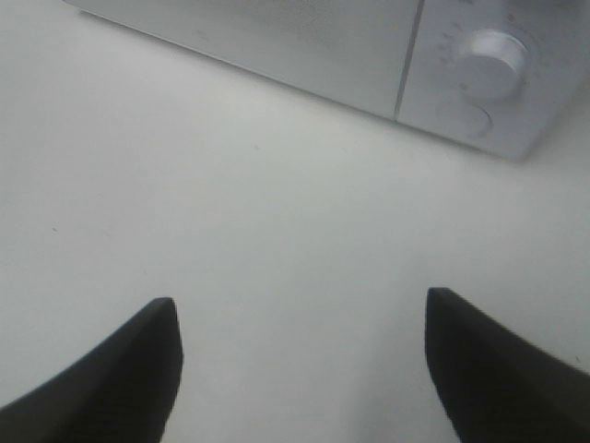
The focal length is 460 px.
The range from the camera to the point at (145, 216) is 14.5 in.
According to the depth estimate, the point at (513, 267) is 12.6 in from the camera.
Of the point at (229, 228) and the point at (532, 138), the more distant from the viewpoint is the point at (229, 228).
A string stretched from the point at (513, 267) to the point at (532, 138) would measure 3.5 in.
